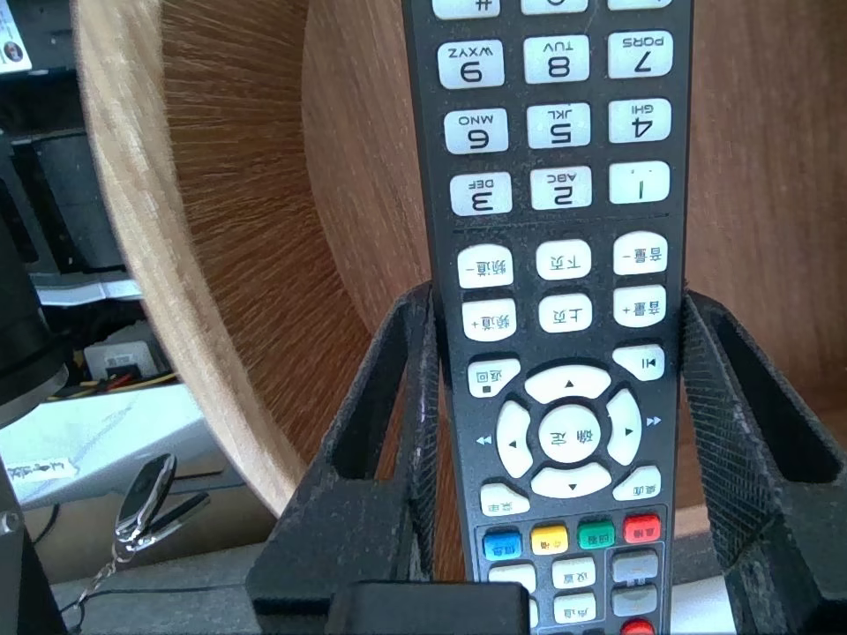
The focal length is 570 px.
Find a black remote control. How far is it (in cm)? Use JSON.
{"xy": [551, 78], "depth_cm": 9.6}
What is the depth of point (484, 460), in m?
0.115
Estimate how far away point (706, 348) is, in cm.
9.9
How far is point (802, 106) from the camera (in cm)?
23.3
